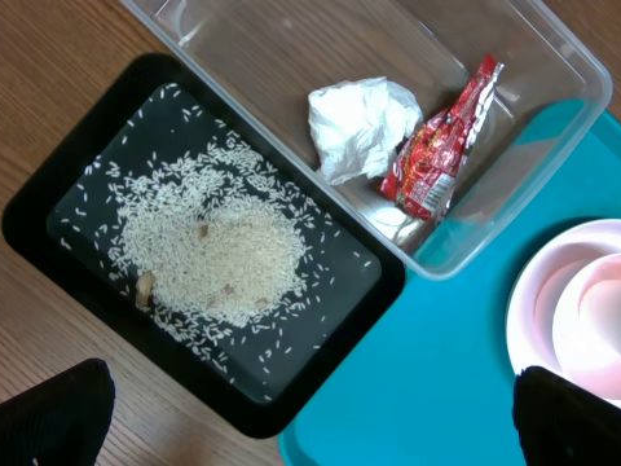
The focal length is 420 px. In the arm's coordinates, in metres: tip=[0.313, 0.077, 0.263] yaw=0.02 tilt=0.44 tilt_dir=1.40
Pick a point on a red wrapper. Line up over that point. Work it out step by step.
Red wrapper: at (419, 181)
Spot straight below the gripper: (287, 265)
Error right in the picture ~ 0.101 m
Error up in the picture ~ 0.069 m
Picture right, in the arm's axes = (cos(yaw), sin(yaw)) = (cos(0.02), sin(0.02)) = (1.000, 0.020)
Picture up, in the arm's axes = (-sin(yaw), cos(yaw)) = (-0.020, 1.000)
Move = error right * picture right + error up * picture up = 0.101 * (1.000, 0.020) + 0.069 * (-0.020, 1.000) = (0.100, 0.071) m
Target = tip + move = (0.313, 0.077) + (0.100, 0.071) = (0.413, 0.148) m
Distance to move = sqrt(0.100**2 + 0.071**2) = 0.123 m
Lined up already (within 0.02 m)? 0.123 >= 0.02, so no
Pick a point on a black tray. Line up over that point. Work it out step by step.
Black tray: at (43, 205)
Spot straight below the gripper: (287, 265)
Error right in the picture ~ -0.198 m
Error up in the picture ~ 0.050 m
Picture right, in the arm's axes = (cos(yaw), sin(yaw)) = (cos(0.02), sin(0.02)) = (1.000, 0.020)
Picture up, in the arm's axes = (-sin(yaw), cos(yaw)) = (-0.020, 1.000)
Move = error right * picture right + error up * picture up = -0.198 * (1.000, 0.020) + 0.050 * (-0.020, 1.000) = (-0.199, 0.046) m
Target = tip + move = (0.313, 0.077) + (-0.199, 0.046) = (0.114, 0.123) m
Distance to move = sqrt((-0.199)**2 + 0.046**2) = 0.204 m
Lined up already (within 0.02 m)? 0.204 >= 0.02, so no
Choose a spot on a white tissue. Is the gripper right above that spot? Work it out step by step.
White tissue: at (364, 111)
Spot straight below the gripper: (287, 265)
Error right in the picture ~ 0.054 m
Error up in the picture ~ 0.118 m
Picture right, in the arm's axes = (cos(yaw), sin(yaw)) = (cos(0.02), sin(0.02)) = (1.000, 0.020)
Picture up, in the arm's axes = (-sin(yaw), cos(yaw)) = (-0.020, 1.000)
Move = error right * picture right + error up * picture up = 0.054 * (1.000, 0.020) + 0.118 * (-0.020, 1.000) = (0.052, 0.119) m
Target = tip + move = (0.313, 0.077) + (0.052, 0.119) = (0.365, 0.196) m
Distance to move = sqrt(0.052**2 + 0.119**2) = 0.130 m
Lined up (within 0.02 m)? 0.130 >= 0.02, so no
